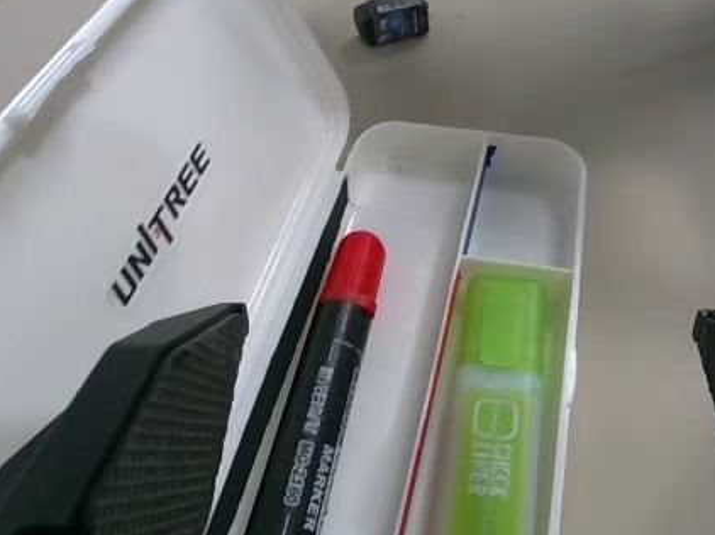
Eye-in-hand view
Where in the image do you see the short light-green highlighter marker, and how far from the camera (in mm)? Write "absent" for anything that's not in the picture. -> (487, 468), 165 mm
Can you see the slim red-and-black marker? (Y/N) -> Y
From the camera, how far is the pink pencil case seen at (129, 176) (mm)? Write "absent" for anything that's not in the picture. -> absent
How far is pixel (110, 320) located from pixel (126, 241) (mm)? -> Roughly 19 mm.
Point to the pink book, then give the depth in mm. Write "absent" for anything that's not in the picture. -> absent
